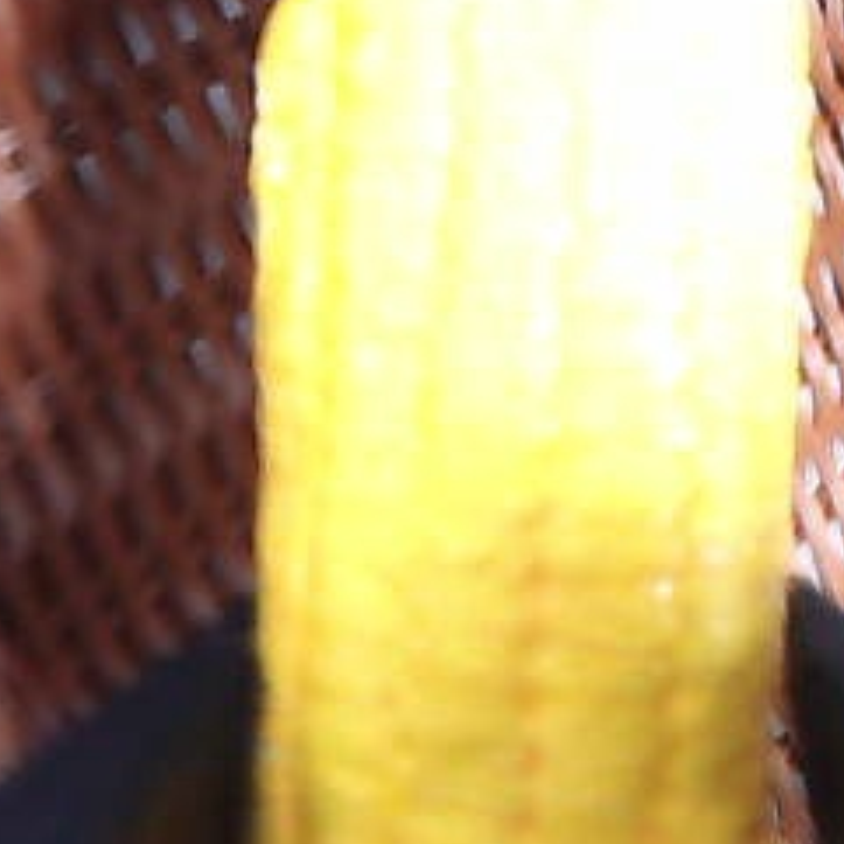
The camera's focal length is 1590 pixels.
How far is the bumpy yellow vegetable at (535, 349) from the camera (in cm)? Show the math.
True size ≈ 4.3 cm
Edges: (257, 339), (799, 359)
Size in pixels = √((799 − 257)² + (359 − 339)²) = 542 px
Depth = focal length × true size / size in pixels = 1590 × 4.3 / 542 = 12.6 cm
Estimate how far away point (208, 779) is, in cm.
11.6
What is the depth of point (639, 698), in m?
0.123
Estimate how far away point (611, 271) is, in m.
0.121
